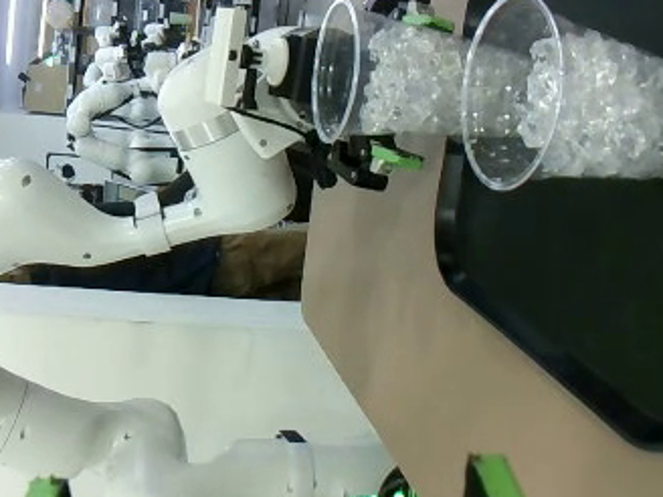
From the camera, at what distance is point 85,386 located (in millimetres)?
1847

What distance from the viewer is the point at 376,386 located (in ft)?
2.409

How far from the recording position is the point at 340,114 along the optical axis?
440 mm

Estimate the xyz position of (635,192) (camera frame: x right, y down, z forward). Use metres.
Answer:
(0.173, -0.031, 0.385)

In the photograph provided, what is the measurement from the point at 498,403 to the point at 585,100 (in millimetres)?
277

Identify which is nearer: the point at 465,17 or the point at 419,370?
the point at 465,17

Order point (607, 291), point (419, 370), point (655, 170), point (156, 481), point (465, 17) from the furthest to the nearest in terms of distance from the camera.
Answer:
1. point (156, 481)
2. point (419, 370)
3. point (465, 17)
4. point (607, 291)
5. point (655, 170)

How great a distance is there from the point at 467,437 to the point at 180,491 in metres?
0.387

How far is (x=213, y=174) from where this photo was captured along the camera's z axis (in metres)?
0.660

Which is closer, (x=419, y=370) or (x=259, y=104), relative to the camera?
(x=259, y=104)

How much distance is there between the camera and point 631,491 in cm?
36.6

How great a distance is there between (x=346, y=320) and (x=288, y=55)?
0.370 metres

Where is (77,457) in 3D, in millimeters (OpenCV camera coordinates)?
(-296, 250, 794)

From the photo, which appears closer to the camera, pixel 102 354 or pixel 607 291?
pixel 607 291

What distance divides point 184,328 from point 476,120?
163.2cm

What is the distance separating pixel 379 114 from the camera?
16.82 inches

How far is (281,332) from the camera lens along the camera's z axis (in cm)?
198.1

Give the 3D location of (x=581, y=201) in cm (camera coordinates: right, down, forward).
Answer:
(15.8, -3.0, 43.7)

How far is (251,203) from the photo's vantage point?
0.675 m

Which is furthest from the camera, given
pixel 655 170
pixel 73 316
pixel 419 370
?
pixel 73 316

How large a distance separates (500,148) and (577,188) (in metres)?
0.110

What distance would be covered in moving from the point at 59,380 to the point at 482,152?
1.722 metres

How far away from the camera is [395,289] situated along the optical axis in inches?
28.09
